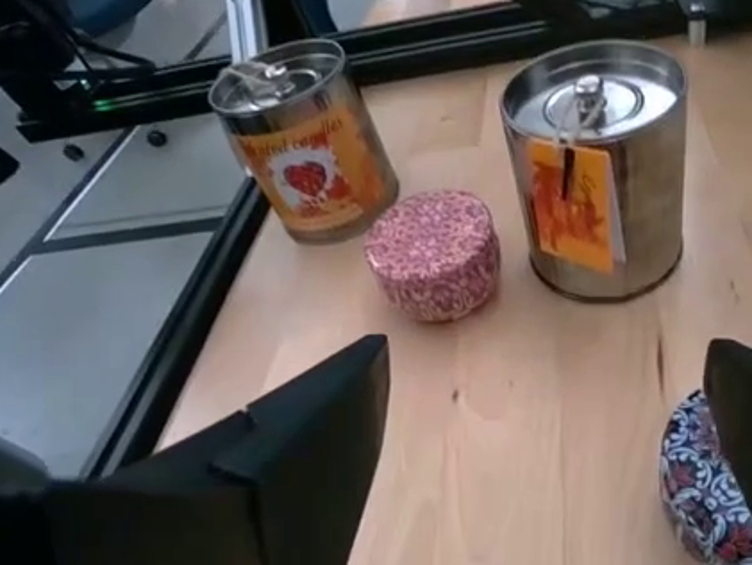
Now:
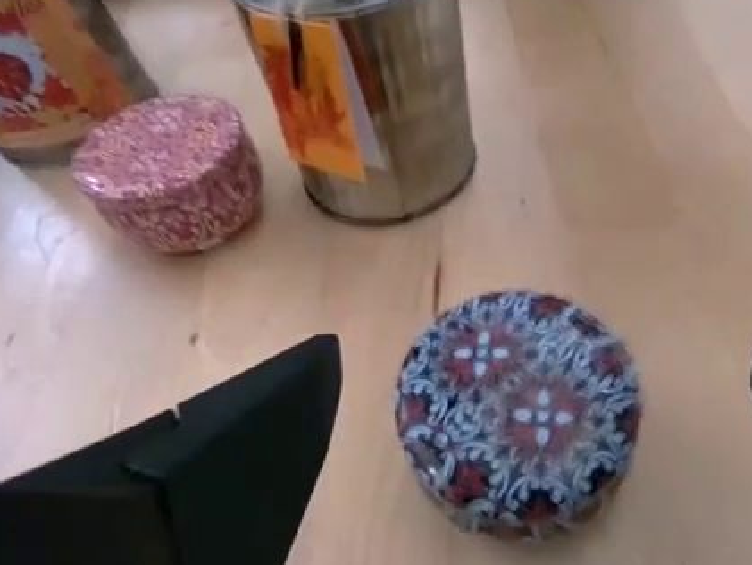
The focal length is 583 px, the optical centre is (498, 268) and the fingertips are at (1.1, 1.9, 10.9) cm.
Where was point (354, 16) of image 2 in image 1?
[614, 141]
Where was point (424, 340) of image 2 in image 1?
[681, 414]
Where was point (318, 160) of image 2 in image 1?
[567, 252]
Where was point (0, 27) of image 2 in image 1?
[314, 143]
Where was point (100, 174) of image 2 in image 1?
[388, 258]
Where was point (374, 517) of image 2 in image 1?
[630, 562]
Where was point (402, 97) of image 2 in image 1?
[639, 201]
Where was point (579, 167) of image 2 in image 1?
out of view
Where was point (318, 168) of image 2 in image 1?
[560, 257]
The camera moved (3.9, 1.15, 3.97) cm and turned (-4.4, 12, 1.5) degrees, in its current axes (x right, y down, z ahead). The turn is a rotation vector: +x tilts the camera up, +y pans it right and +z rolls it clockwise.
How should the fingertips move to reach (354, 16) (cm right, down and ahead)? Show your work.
Match in image 1: (614, 141)
Lens distortion: small
Without the rotation = (614, 141) rotated by (4.4, -12, -1.5) degrees = (487, 95)
Parallax in x = 487 - 354 = 133 px
Pixels from centre = 487 - 498 = -11 px
Depth = (focal length * move right - pixels from centre * move ahead) / parallax = (583 * 3.9 - (-11) * 3.97) / 133 = (2273.7 - (-43.67)) / 133 = 2317.37 / 133 = 17.4 cm
Right of the camera = (x - centre x) * depth / focal length = (354 - 498) * 17.4 / 583 = -4.3 cm
Down from the camera = (y - centre y) * depth / focal length = (16 - 268) * 17.4 / 583 = -7.5 cm
From the fingertips = (right, down, depth) - fingertips = (-4.3, -7.5, 17.4) - (1.1, 1.9, 10.9) = (-5.4, -9.4, 6.5) cm
Would closing now pinch that exact spot? no
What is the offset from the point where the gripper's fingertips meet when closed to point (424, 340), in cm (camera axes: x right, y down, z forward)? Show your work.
Match in image 1: (681, 414)
Lens distortion: small
Without the rotation = (681, 414) rotated by (4.4, -12, -1.5) degrees = (555, 359)
Parallax in x = 555 - 424 = 131 px
Pixels from centre = 555 - 498 = 57 px
Depth = (focal length * move right - pixels from centre * move ahead) / parallax = (583 * 3.9 - 57 * 3.97) / 131 = (2273.7 - 226.29) / 131 = 2047.41 / 131 = 15.6 cm
Right of the camera = (x - centre x) * depth / focal length = (424 - 498) * 15.6 / 583 = -2.0 cm
Down from the camera = (y - centre y) * depth / focal length = (340 - 268) * 15.6 / 583 = 1.9 cm
From the fingertips = (right, down, depth) - fingertips = (-2.0, 1.9, 15.6) - (1.1, 1.9, 10.9) = (-3.1, 0.0, 4.7) cm
Would closing now pinch that exact spot? no
